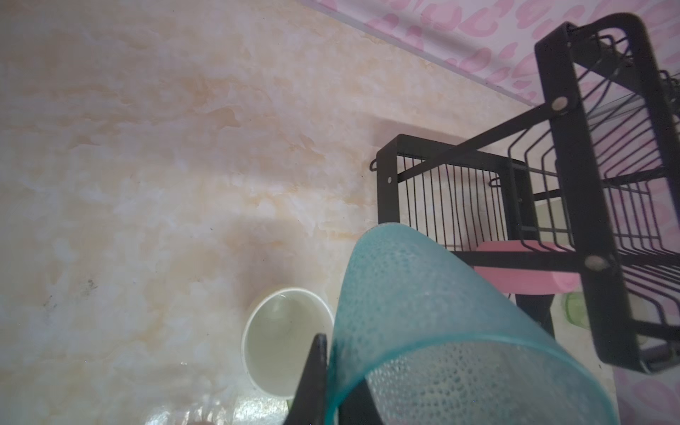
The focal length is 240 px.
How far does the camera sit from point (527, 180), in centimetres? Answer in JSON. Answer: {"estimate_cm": 41}
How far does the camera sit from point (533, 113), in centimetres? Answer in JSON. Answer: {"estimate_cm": 17}
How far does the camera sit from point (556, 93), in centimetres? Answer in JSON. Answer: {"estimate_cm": 16}
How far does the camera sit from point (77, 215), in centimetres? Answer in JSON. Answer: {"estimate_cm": 25}
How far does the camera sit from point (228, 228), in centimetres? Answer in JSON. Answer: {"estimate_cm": 30}
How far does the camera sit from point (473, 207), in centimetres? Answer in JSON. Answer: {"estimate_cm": 45}
